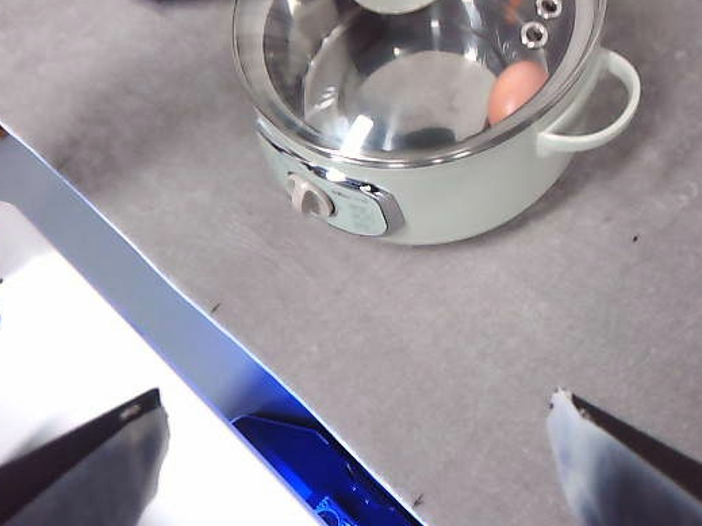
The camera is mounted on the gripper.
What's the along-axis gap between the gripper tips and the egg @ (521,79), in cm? approx. 32.0 centimeters
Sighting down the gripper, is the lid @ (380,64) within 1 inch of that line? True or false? false
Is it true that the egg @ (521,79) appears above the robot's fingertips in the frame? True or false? true
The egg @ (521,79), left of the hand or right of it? right
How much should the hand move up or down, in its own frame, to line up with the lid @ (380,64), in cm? 6.1 centimeters up
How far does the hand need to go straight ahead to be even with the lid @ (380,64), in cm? approx. 43.5 centimeters
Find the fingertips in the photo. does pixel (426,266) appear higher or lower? higher
